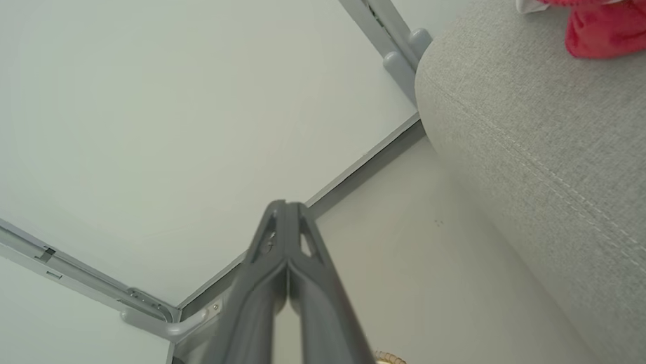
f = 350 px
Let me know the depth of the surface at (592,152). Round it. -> From the viewpoint of this photo, the surface at (592,152) is 0.23 meters away.
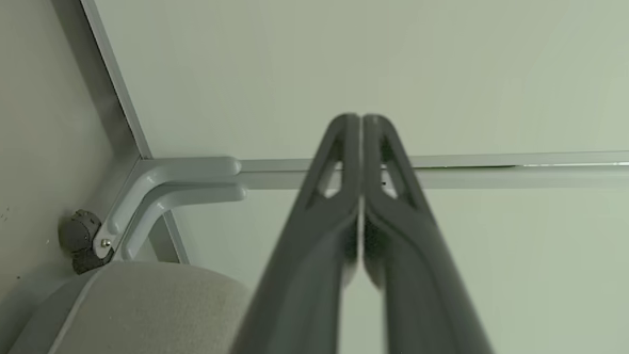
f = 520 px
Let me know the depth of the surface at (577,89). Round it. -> From the viewpoint of this photo, the surface at (577,89) is 0.77 meters away.
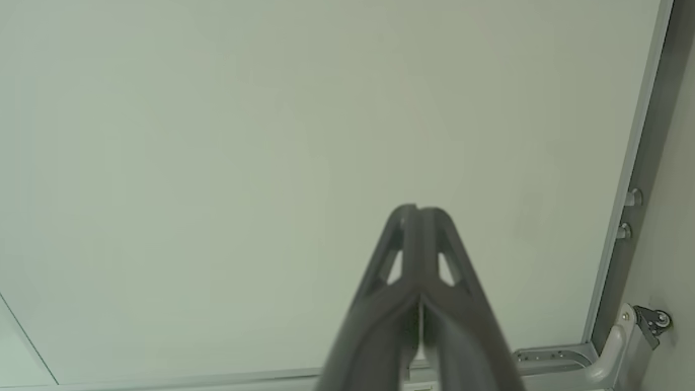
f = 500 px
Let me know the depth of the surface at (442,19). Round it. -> From the viewpoint of this photo, the surface at (442,19) is 0.69 meters away.
